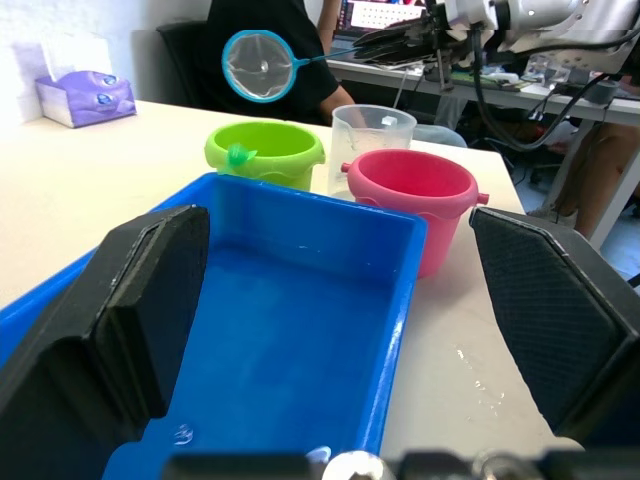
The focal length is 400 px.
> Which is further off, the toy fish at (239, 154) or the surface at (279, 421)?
toy fish at (239, 154)
